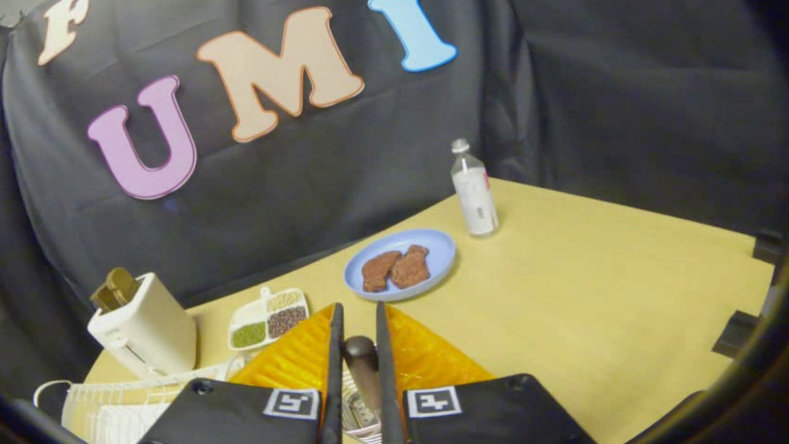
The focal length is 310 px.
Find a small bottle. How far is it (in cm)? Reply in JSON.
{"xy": [470, 179], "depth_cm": 51.8}
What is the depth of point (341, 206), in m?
0.818
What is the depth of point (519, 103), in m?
0.880
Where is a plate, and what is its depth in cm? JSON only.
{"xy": [433, 240], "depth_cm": 58.6}
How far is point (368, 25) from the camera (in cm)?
75.1
